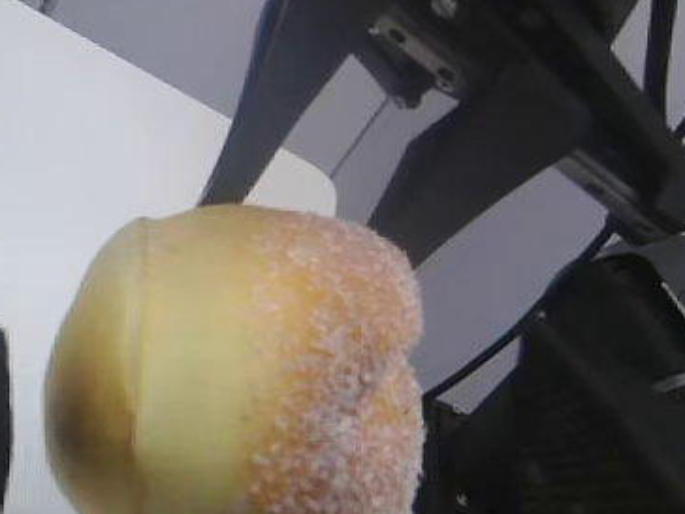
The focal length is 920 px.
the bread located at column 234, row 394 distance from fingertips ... 0.6 in
